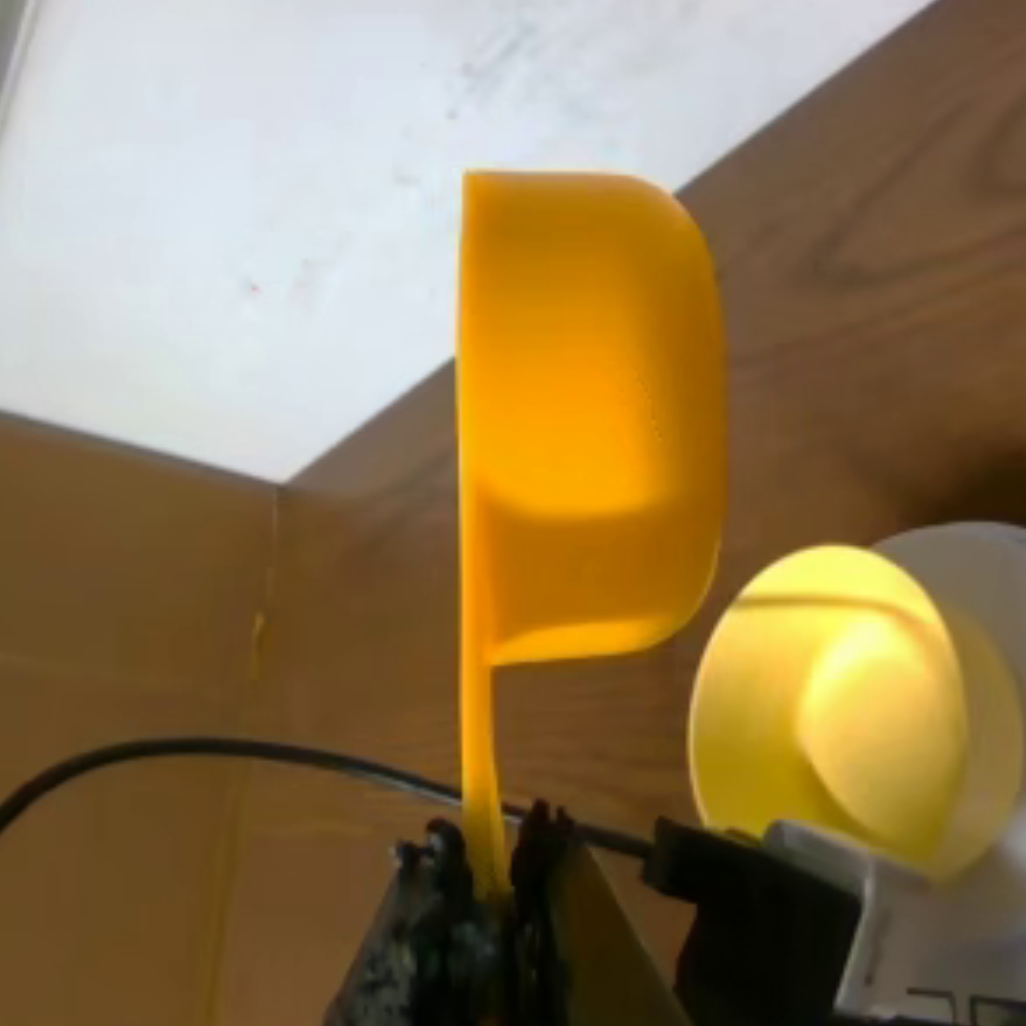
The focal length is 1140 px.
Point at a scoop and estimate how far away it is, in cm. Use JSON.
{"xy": [590, 281], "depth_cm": 11.4}
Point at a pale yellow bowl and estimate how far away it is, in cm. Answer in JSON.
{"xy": [852, 723], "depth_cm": 40.4}
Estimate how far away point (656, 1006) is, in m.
0.066
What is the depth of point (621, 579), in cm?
11.0
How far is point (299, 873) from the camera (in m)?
0.894
